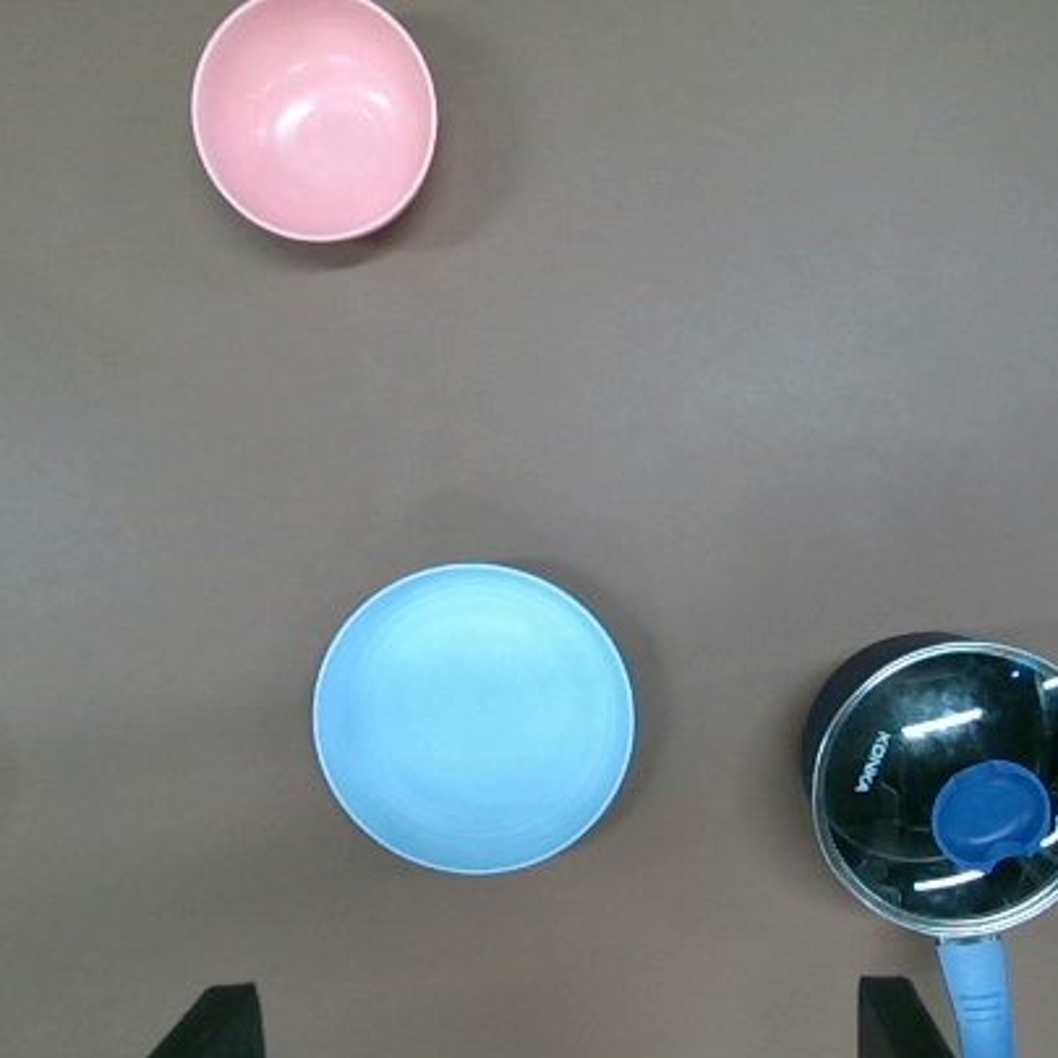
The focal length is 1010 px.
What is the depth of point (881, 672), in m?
0.556
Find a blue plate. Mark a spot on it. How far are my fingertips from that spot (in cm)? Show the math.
Where the fingertips would meet: at (561, 999), depth ~ 16.4 cm
Blue plate: at (479, 719), depth ~ 65.0 cm
Ahead = object depth - fingertip depth = 65.0 - 16.4 = 48.6 cm
Right of the fingertips ~ -8.5 cm
Down from the fingertips ~ -0.3 cm
Distance = sqrt(ahead**2 + right**2 + down**2) = sqrt(48.6**2 + (-8.5)**2 + (-0.3)**2) = 49.3 cm
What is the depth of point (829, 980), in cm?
67.1
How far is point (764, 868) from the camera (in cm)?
66.2
